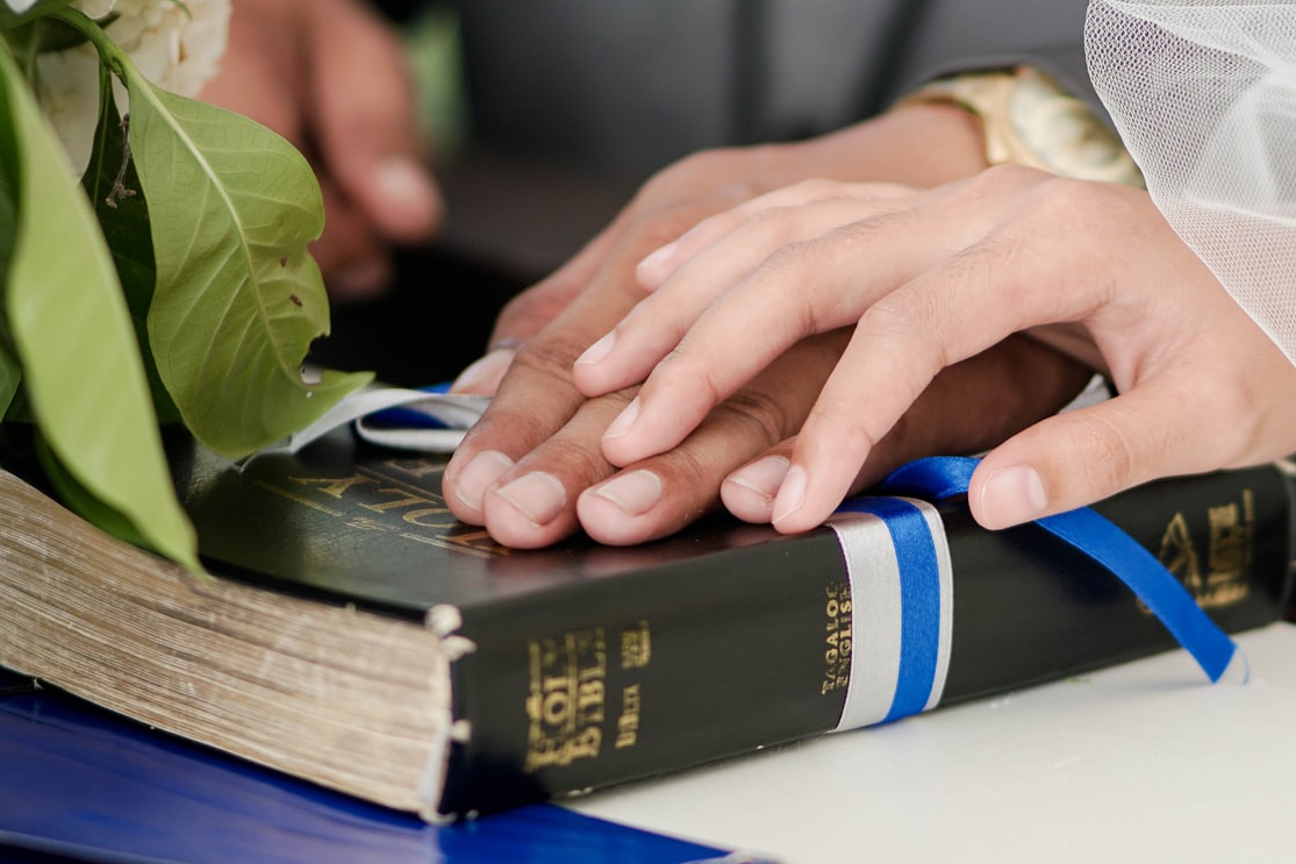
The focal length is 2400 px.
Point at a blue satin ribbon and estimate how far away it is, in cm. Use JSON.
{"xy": [1085, 543], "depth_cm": 49.9}
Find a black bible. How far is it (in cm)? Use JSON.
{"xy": [560, 626], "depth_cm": 42.2}
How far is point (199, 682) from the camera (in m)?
0.442
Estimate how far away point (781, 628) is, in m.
0.454
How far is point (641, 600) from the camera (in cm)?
43.3
